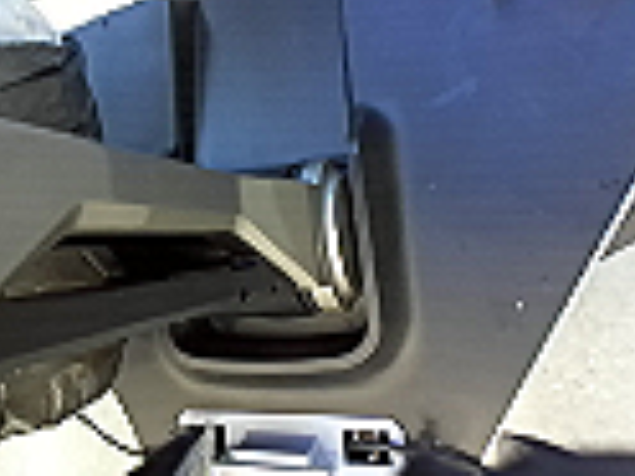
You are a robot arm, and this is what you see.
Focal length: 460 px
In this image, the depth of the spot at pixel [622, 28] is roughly 36 cm.
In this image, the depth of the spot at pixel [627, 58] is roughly 35 cm.
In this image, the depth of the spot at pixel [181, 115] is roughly 51 cm.
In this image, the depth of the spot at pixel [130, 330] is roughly 19 cm.
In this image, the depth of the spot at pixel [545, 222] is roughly 37 cm.
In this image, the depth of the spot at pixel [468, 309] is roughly 38 cm.
